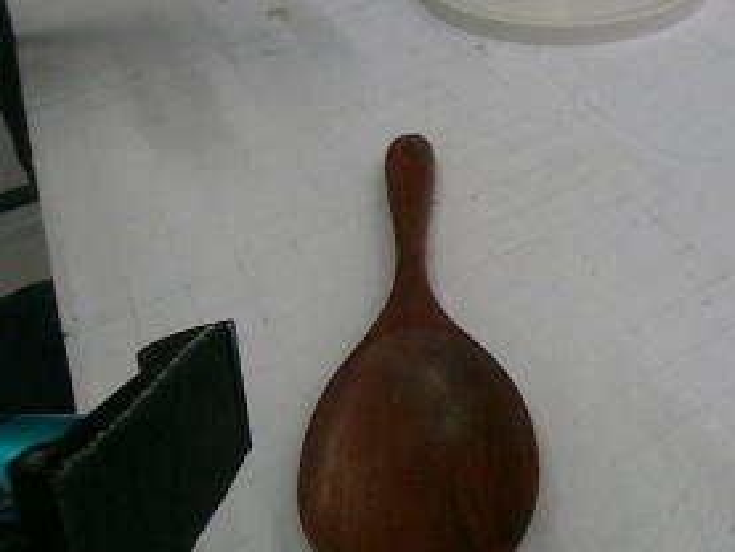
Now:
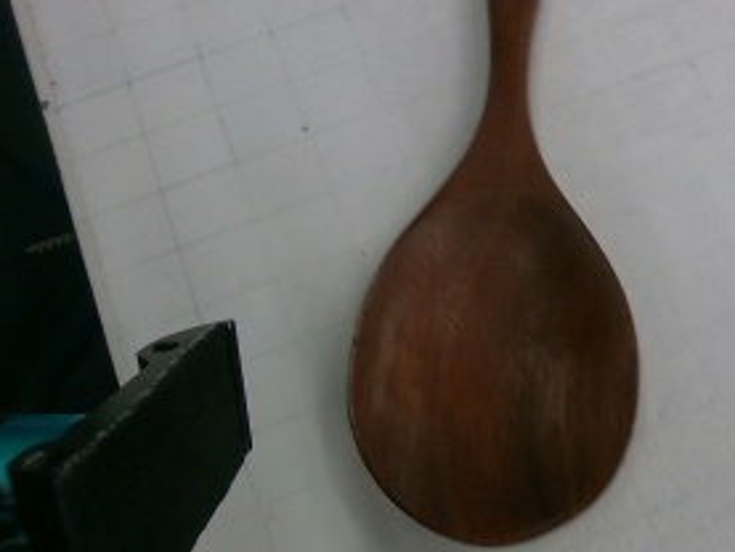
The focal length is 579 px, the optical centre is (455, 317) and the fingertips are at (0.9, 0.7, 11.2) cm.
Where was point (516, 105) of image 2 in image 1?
[417, 275]
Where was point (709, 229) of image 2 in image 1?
[581, 340]
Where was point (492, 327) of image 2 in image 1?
[416, 430]
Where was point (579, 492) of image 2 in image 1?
[502, 544]
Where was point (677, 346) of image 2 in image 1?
[573, 427]
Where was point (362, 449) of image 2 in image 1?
[311, 539]
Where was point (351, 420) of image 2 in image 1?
[301, 518]
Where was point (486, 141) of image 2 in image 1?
[397, 299]
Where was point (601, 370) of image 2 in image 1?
[507, 448]
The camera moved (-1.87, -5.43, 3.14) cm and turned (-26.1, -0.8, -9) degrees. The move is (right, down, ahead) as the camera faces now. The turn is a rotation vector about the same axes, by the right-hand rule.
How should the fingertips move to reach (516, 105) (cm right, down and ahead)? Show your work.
Match in image 1: (417, 275)
Lens distortion: small
With the camera's turn undone = (417, 275) rotated by (26.1, 0.8, 9) degrees = (451, -25)
Parallax in y = -25 - 105 = -130 px
Pixels from centre = -25 - 317 = -342 px
Depth = (focal length * move down - pixels from centre * move ahead) / parallax = (579 * (-5.43) - (-342) * 3.14) / (-130) = (-3143.97 - (-1073.88)) / (-130) = -2070.09 / (-130) = 15.9 cm
Right of the camera = (x - centre x) * depth / focal length = (516 - 455) * 15.9 / 579 = 1.7 cm
Down from the camera = (y - centre y) * depth / focal length = (105 - 317) * 15.9 / 579 = -5.8 cm
Offset = (right, down, depth) - fingertips = (1.7, -5.8, 15.9) - (0.9, 0.7, 11.2) = (0.8, -6.5, 4.7) cm
Would the fingertips close on that exact spot? no
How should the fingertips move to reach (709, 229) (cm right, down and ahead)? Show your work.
Match in image 1: (581, 340)
Lens distortion: small
With the camera's turn undone = (581, 340) rotated by (26.1, 0.8, 9) degrees = (617, 85)
Parallax in y = 85 - 229 = -144 px
Pixels from centre = 85 - 317 = -232 px
Depth = (focal length * move down - pixels from centre * move ahead) / parallax = (579 * (-5.43) - (-232) * 3.14) / (-144) = (-3143.97 - (-728.48)) / (-144) = -2415.49 / (-144) = 16.8 cm
Right of the camera = (x - centre x) * depth / focal length = (709 - 455) * 16.8 / 579 = 7.4 cm
Down from the camera = (y - centre y) * depth / focal length = (229 - 317) * 16.8 / 579 = -2.6 cm
Offset = (right, down, depth) - fingertips = (7.4, -2.6, 16.8) - (0.9, 0.7, 11.2) = (6.5, -3.3, 5.6) cm
Would the fingertips close on that exact spot? no
